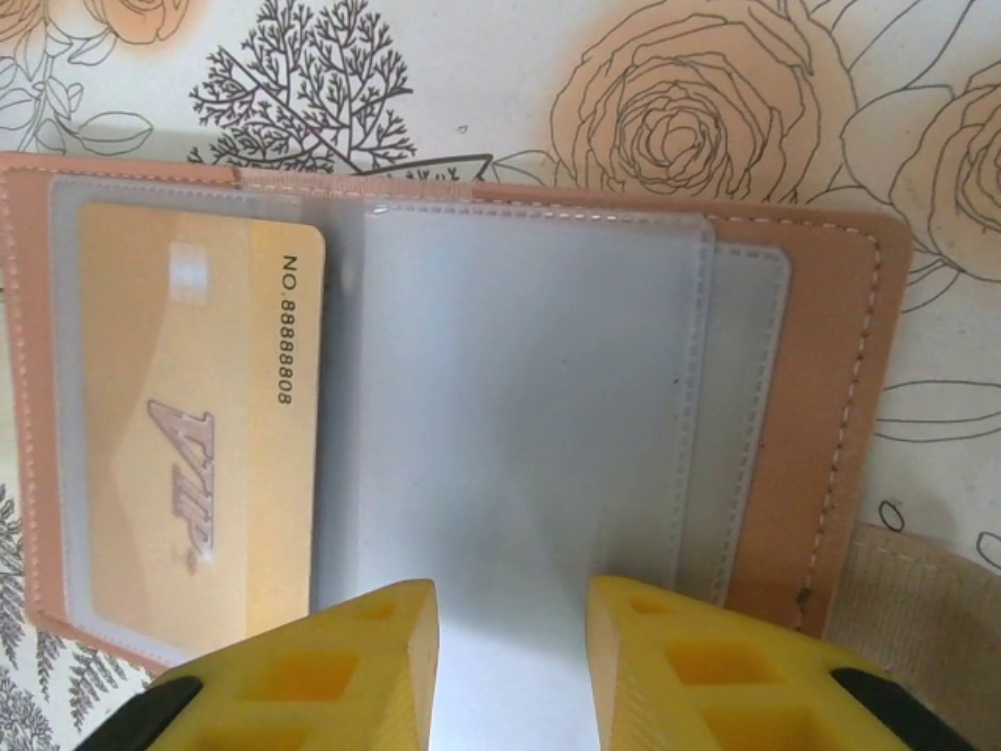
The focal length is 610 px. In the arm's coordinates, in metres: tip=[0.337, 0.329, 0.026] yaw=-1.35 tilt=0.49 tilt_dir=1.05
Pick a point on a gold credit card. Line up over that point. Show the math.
Gold credit card: pixel (199, 304)
Going straight down, the gripper lands at: (529, 586)
Gap right in the image ≈ -0.059 m
Gap up in the image ≈ 0.047 m
Image right, in the arm's axes = (cos(yaw), sin(yaw)) = (cos(-1.35), sin(-1.35)) = (0.219, -0.976)
Image up, in the arm's axes = (-sin(yaw), cos(yaw)) = (0.976, 0.219)
Move = gap right × image right + gap up × image up = -0.059 × (0.219, -0.976) + 0.047 × (0.976, 0.219) = (0.033, 0.068) m
New position = tip + move = (0.337, 0.329) + (0.033, 0.068) = (0.370, 0.397) m
Distance to move = √(0.033² + 0.068²) = 0.076 m
Lined up to begin with (within 0.02 m)? 0.076 ≥ 0.02, so no
